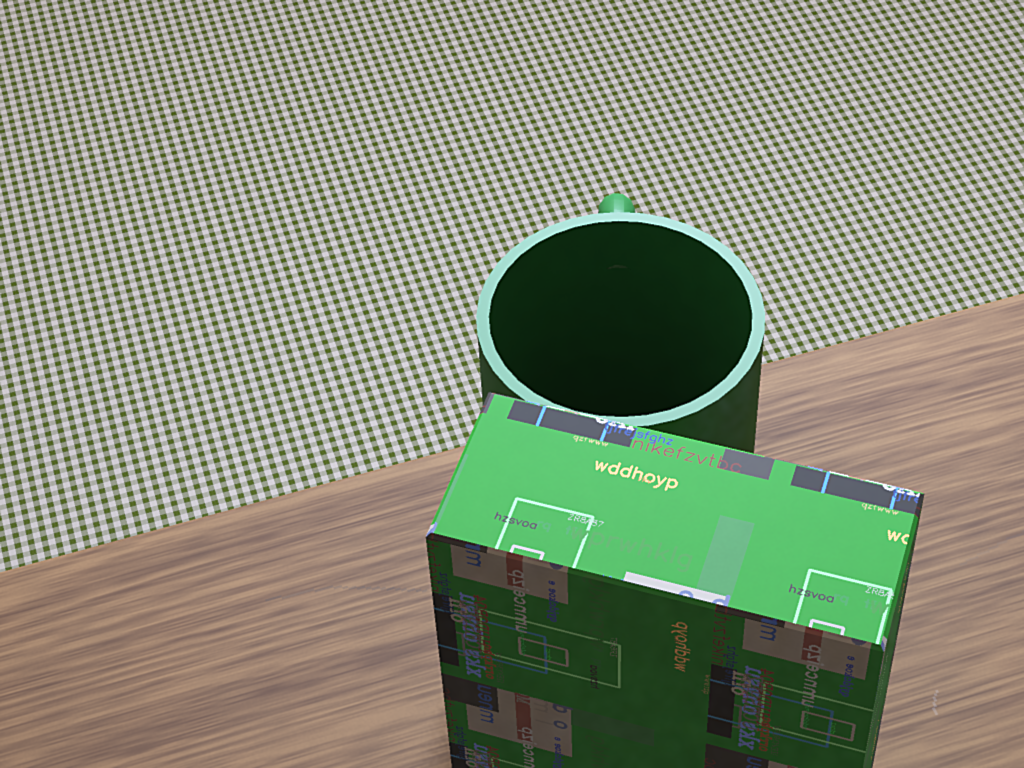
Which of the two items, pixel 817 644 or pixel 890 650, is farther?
pixel 890 650

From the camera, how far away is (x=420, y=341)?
154.2 centimetres

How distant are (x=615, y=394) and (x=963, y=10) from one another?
1271mm

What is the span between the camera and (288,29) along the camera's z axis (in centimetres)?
177.3

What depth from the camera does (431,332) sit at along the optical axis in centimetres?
154.7

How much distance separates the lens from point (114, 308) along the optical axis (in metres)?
1.574

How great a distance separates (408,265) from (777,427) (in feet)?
3.265

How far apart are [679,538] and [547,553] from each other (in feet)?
0.079

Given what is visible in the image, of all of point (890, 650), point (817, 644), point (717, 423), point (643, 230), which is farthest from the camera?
point (643, 230)

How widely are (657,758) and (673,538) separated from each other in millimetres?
59

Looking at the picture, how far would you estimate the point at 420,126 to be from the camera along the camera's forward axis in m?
1.690

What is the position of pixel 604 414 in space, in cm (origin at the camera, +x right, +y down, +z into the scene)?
(2.6, 0.8, 58.3)

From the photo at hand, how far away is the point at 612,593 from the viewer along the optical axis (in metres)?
0.377

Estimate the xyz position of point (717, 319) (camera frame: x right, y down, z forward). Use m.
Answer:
(0.052, -0.016, 0.534)

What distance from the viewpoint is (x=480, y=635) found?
0.403 meters

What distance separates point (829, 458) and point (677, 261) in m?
0.105

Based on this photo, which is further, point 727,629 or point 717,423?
point 717,423

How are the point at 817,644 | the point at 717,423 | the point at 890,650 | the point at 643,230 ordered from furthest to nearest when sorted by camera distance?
the point at 643,230, the point at 717,423, the point at 890,650, the point at 817,644

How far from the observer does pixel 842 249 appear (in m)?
1.587

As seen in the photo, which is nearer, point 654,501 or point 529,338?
point 654,501

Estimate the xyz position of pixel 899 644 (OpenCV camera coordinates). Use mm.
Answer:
(104, 70, 565)

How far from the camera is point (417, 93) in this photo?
67.54 inches

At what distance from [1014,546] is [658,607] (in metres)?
0.237
